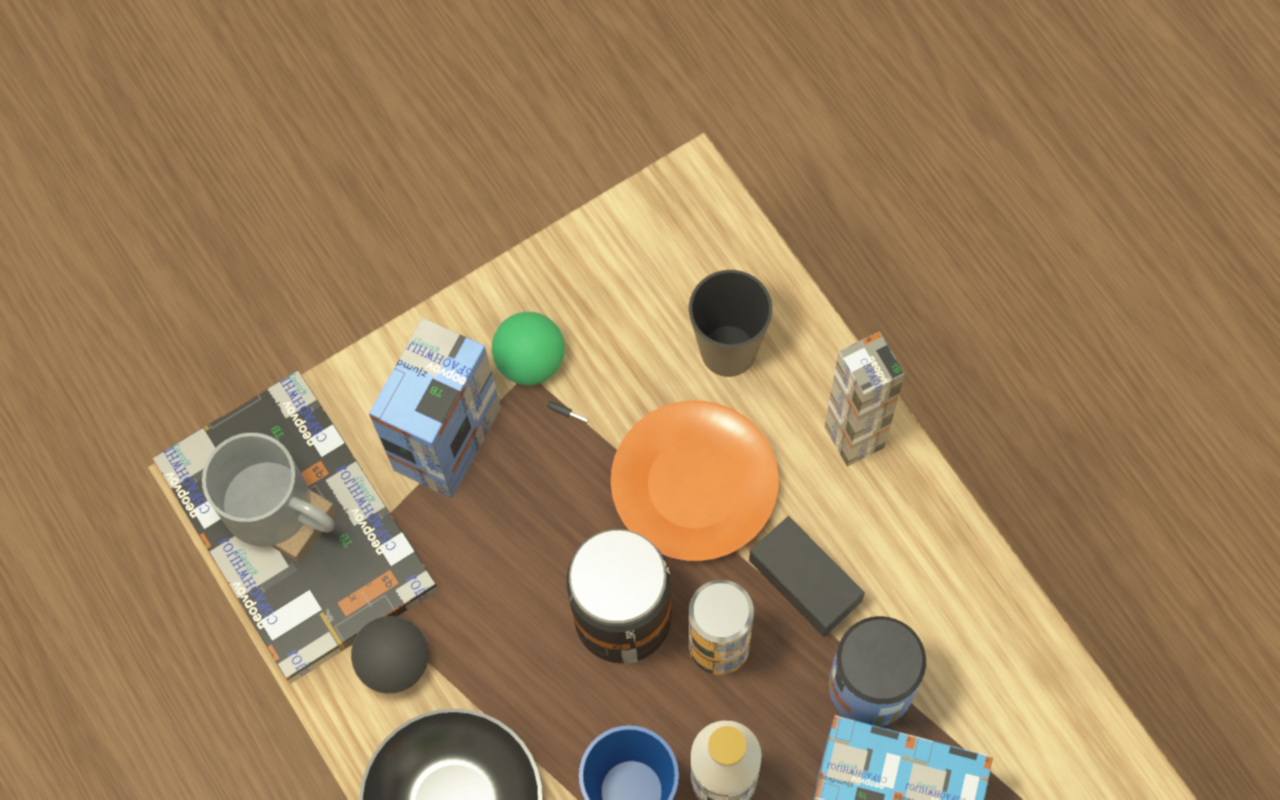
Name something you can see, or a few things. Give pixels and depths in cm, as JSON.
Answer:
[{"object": "plate", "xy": [695, 479], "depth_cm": 190.6}]

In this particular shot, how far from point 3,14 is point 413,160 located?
0.595 metres

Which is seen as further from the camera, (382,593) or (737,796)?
(382,593)

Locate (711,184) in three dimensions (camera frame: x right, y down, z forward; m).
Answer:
(0.068, -0.204, 2.007)

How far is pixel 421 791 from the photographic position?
1821 mm

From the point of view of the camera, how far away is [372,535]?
1.876 metres

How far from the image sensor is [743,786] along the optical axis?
5.604 ft

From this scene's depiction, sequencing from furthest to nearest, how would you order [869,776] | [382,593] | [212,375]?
[212,375] → [382,593] → [869,776]

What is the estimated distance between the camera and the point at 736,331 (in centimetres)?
195.4

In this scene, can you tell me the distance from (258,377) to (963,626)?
1110 millimetres

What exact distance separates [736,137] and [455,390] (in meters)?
1.055

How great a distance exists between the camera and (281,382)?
192.6 cm

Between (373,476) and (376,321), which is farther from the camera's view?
(376,321)

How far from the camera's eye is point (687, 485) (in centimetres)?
190.5

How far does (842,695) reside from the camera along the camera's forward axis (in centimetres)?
177.5

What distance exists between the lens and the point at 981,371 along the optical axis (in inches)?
103.22

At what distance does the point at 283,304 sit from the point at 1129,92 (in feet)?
3.668

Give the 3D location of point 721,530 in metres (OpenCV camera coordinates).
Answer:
(0.072, 0.116, 1.885)
